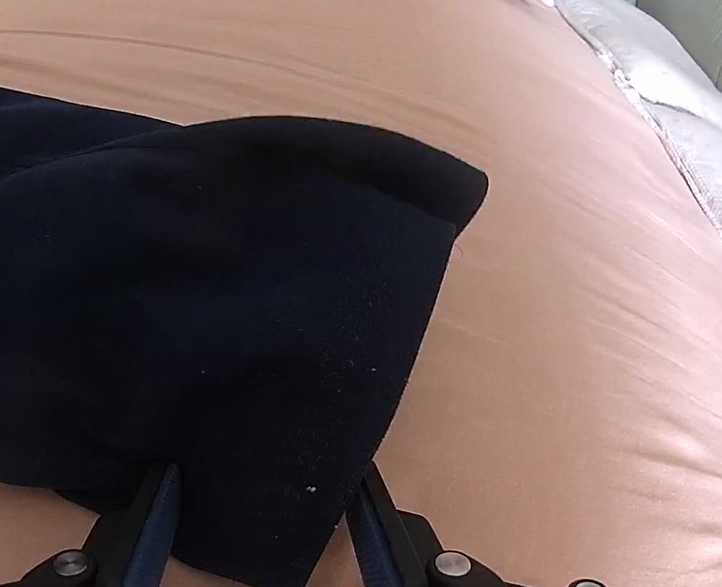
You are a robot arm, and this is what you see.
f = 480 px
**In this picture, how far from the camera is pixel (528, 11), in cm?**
Its depth is about 62.7 centimeters.

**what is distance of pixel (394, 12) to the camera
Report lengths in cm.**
Around 40.3 centimeters.

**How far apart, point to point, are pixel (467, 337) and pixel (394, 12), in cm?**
Close to 35.4 centimeters.

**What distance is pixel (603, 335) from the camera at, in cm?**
It's roughly 23.4 centimeters from the lens.

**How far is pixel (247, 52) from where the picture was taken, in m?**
Its depth is about 0.277 meters.

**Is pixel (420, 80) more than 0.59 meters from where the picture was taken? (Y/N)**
N.

